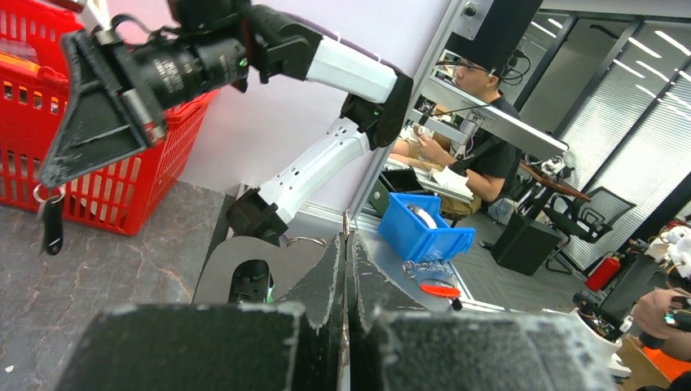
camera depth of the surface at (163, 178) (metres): 0.60
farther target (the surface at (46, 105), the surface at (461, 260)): surface at (461, 260)
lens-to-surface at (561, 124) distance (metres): 4.54
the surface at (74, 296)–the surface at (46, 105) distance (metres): 0.25
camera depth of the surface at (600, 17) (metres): 4.35
